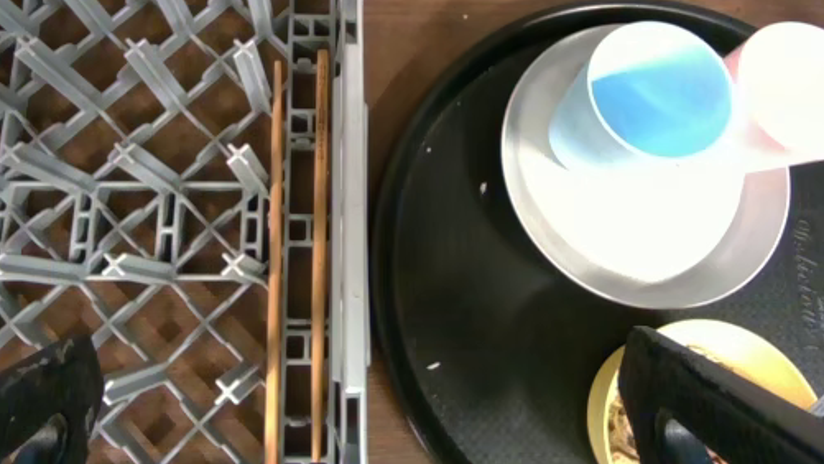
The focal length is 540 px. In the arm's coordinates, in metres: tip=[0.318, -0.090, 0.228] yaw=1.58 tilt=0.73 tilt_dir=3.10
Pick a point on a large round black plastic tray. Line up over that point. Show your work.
Large round black plastic tray: at (497, 336)
Spot straight below the gripper: (345, 338)
Error right in the image ≈ 0.094 m
Error up in the image ≈ -0.001 m
Image right, in the arm's axes = (cos(yaw), sin(yaw)) = (cos(1.58), sin(1.58)) = (-0.009, 1.000)
Image up, in the arm's axes = (-sin(yaw), cos(yaw)) = (-1.000, -0.009)
Move = error right * image right + error up * image up = 0.094 * (-0.009, 1.000) + (-0.001) * (-1.000, -0.009) = (0.000, 0.094) m
Target = tip + move = (0.318, -0.090) + (0.000, 0.094) = (0.318, 0.004) m
Length of the move = sqrt(0.000^2 + 0.094^2) = 0.094 m
Lined up to begin with (within 0.02 m)? 0.094 >= 0.02, so no
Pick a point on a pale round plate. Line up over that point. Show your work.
Pale round plate: at (632, 229)
Spot straight below the gripper: (345, 338)
Error right in the image ≈ 0.185 m
Error up in the image ≈ 0.066 m
Image right, in the arm's axes = (cos(yaw), sin(yaw)) = (cos(1.58), sin(1.58)) = (-0.009, 1.000)
Image up, in the arm's axes = (-sin(yaw), cos(yaw)) = (-1.000, -0.009)
Move = error right * image right + error up * image up = 0.185 * (-0.009, 1.000) + 0.066 * (-1.000, -0.009) = (-0.068, 0.184) m
Target = tip + move = (0.318, -0.090) + (-0.068, 0.184) = (0.250, 0.094) m
Length of the move = sqrt((-0.068)^2 + 0.184^2) = 0.196 m
Lined up to begin with (within 0.02 m)? 0.196 >= 0.02, so no
